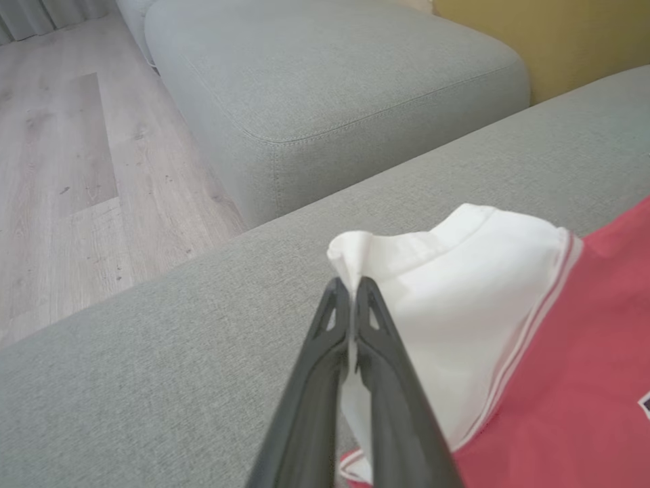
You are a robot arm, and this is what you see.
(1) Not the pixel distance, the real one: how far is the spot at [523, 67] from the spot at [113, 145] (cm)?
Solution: 126
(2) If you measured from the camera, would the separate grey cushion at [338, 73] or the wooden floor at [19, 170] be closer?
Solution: separate grey cushion
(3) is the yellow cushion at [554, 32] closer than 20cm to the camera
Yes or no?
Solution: no
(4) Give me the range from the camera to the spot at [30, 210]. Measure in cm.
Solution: 100
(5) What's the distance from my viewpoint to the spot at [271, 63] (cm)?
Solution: 57
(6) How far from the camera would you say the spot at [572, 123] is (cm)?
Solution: 34
